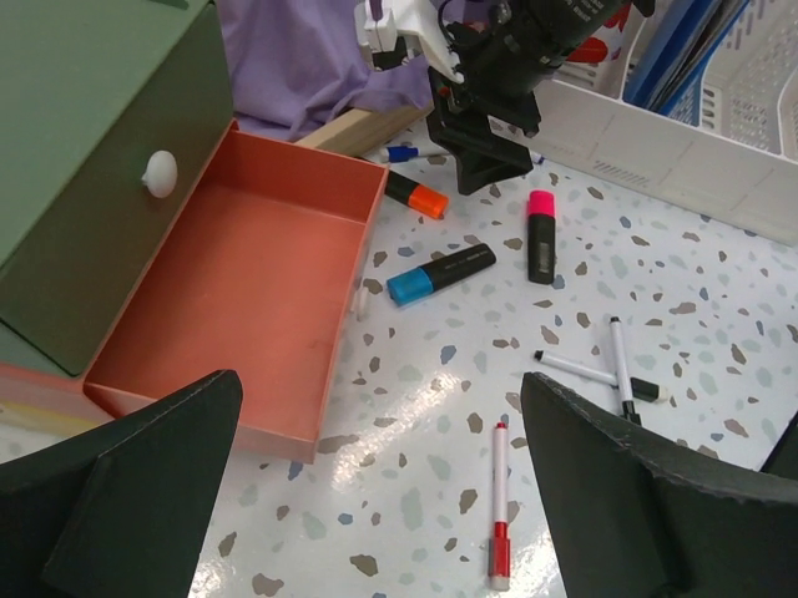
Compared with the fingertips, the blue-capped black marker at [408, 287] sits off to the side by 11 mm right.
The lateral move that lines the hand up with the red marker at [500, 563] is 69 mm right.
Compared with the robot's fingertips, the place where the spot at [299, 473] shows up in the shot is lower.
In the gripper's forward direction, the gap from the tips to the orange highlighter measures 315 mm.
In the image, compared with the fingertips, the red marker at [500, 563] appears lower.
